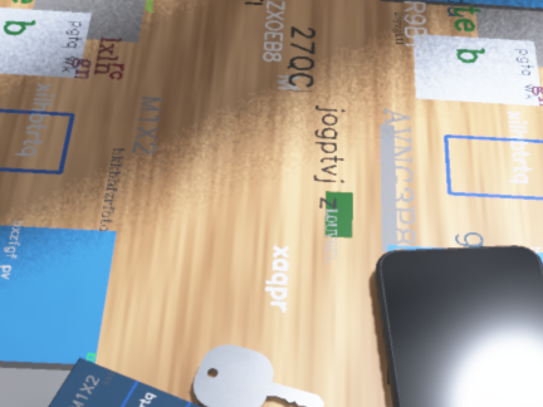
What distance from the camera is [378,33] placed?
0.543 metres

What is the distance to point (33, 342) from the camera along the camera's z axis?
1.429 feet

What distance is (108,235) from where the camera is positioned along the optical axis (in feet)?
1.530

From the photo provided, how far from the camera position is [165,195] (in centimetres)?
48.0

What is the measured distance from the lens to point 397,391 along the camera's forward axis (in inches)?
16.41

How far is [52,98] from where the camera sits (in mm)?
511
